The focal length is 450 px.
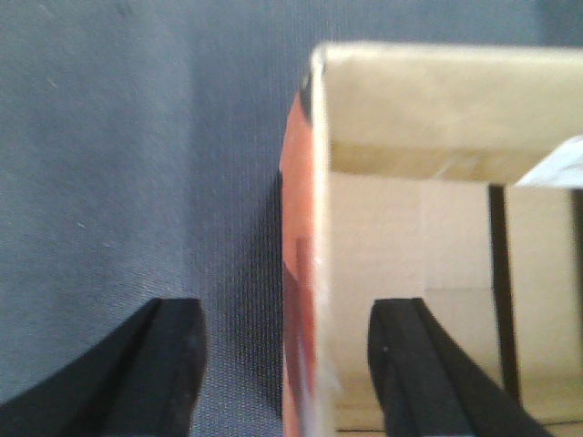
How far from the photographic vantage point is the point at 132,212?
254 millimetres

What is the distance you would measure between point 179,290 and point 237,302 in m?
0.032

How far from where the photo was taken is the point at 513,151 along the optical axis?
196 millimetres

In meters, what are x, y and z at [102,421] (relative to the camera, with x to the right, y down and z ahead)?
(-0.027, 0.034, 0.069)

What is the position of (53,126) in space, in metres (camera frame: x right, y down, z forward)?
(-0.129, -0.041, 0.257)

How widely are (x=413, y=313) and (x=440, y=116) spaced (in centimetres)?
9.0

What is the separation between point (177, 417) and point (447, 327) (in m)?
0.213

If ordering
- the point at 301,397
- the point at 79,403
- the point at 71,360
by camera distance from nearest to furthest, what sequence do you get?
the point at 79,403
the point at 301,397
the point at 71,360

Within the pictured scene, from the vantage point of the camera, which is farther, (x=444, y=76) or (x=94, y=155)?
(x=94, y=155)

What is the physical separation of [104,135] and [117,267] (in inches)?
2.97

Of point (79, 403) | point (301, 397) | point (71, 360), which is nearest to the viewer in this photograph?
point (79, 403)

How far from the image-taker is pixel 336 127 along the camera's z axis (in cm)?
17.2

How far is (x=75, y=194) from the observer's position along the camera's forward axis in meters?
0.253

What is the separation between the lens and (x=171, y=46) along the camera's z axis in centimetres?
26.5

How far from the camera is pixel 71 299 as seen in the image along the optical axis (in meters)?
0.246

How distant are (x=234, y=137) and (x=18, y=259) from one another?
5.34 inches

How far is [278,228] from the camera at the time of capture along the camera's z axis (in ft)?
0.834

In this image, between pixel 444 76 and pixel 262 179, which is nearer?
pixel 444 76

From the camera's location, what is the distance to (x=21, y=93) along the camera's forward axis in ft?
0.847

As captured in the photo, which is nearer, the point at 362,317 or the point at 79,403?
the point at 79,403

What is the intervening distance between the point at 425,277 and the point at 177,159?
15.6cm

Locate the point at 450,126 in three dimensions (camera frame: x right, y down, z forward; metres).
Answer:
(0.064, -0.028, 0.171)

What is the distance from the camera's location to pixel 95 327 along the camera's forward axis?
0.245 meters
